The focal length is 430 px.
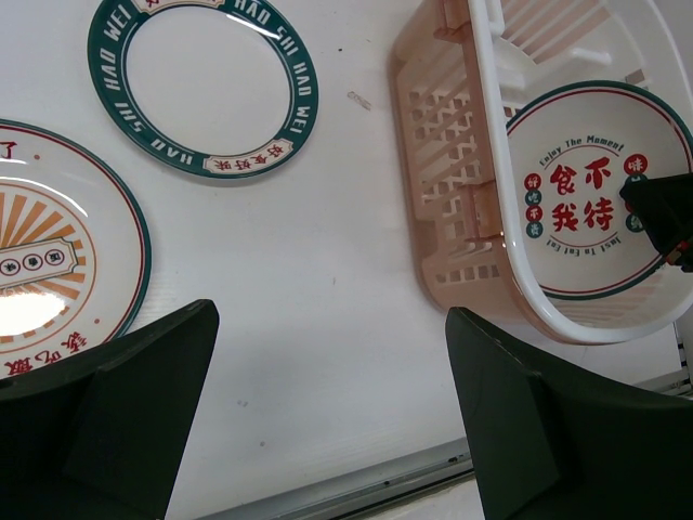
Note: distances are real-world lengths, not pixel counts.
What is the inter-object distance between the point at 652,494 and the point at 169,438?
10.7 centimetres

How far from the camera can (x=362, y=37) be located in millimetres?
487

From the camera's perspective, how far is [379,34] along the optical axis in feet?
1.639

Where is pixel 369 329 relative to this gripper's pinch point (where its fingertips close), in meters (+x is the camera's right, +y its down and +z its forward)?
(0.030, 0.051, 0.285)

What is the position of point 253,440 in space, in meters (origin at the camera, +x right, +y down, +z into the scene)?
(-0.080, 0.153, 0.367)

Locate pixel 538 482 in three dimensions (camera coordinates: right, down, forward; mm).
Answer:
(36, 41, 78)

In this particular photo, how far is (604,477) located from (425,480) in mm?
426

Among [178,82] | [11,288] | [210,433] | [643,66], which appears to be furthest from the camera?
[643,66]

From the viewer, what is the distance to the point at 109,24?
13.70 inches

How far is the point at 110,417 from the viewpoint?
0.281 ft

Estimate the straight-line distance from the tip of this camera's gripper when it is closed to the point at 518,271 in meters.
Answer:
0.213

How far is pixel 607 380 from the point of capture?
0.272 feet

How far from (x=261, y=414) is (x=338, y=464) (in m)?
0.091

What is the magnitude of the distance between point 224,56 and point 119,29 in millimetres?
89

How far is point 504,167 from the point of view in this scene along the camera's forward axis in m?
0.320

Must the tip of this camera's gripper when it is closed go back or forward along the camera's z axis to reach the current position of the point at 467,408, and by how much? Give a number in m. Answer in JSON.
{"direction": "back", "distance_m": 0.024}

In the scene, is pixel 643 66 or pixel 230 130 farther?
pixel 643 66

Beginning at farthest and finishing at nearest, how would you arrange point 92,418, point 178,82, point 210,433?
point 178,82
point 210,433
point 92,418

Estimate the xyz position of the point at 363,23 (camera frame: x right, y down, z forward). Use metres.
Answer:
(0.020, -0.279, 0.491)

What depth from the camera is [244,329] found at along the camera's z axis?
0.378 m

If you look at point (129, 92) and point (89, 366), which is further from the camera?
point (129, 92)

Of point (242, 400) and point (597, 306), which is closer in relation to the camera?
point (242, 400)

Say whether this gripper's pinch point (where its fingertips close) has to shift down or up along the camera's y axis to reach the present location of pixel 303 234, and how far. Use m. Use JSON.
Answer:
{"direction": "up", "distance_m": 0.045}

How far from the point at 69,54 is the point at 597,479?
17.23 inches

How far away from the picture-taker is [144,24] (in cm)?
37.0

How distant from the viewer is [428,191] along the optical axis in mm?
432

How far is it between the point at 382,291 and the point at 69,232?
285 millimetres
